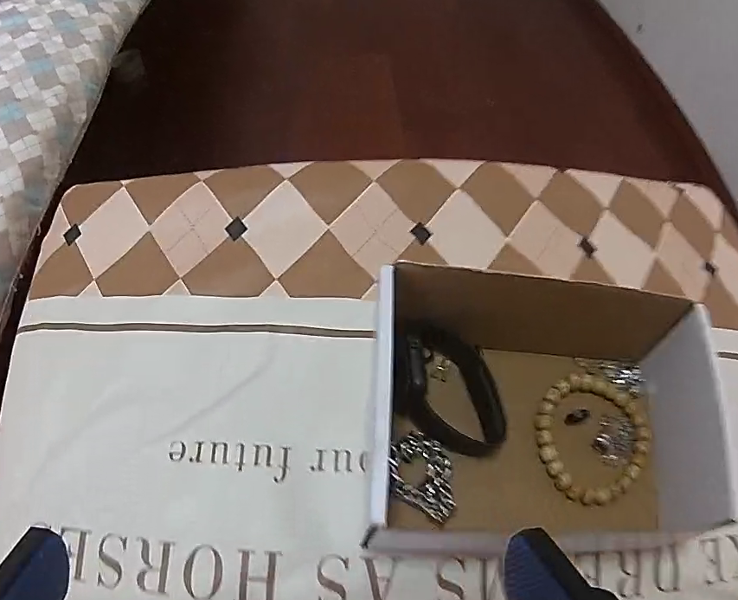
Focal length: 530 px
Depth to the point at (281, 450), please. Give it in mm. 266 mm.
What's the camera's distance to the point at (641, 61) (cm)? 128.7 cm.
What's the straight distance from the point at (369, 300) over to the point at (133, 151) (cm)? 91.2 cm.
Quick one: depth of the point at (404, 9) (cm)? 140.4 cm.
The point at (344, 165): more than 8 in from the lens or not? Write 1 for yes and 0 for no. 1
